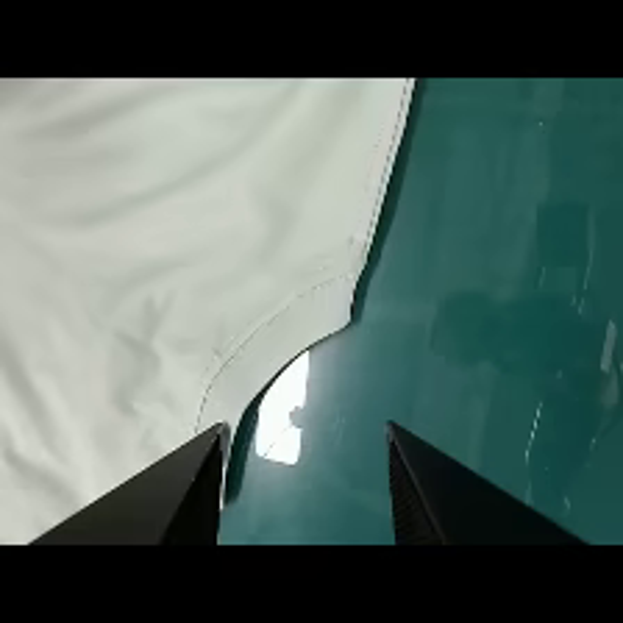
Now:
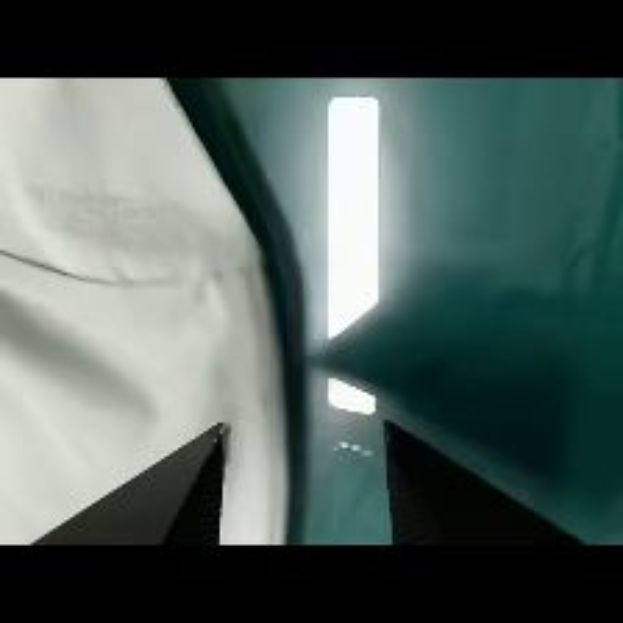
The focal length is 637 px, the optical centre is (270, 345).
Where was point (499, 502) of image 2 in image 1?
on the gripper
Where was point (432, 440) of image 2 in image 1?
on the gripper
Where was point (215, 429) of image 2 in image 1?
on the gripper
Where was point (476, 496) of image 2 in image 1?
on the gripper
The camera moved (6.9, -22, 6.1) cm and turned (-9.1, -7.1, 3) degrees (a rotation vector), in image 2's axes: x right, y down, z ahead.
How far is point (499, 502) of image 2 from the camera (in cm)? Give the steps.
In image 1: it moves with the camera, so can't triangulate
Estimated depth ≈ 12.2 cm
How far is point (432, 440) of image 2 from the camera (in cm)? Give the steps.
In image 1: it moves with the camera, so can't triangulate
Estimated depth ≈ 15.9 cm
